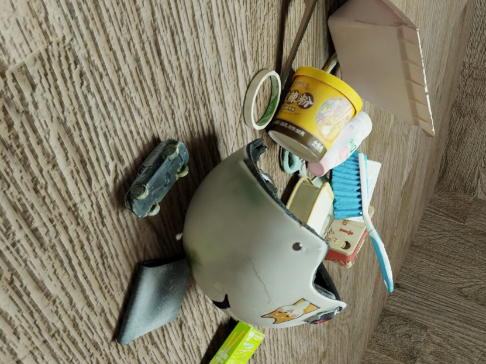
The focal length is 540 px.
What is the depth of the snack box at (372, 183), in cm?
132.1
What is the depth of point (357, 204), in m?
1.056
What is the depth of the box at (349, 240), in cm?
137.5
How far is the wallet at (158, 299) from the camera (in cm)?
66.5
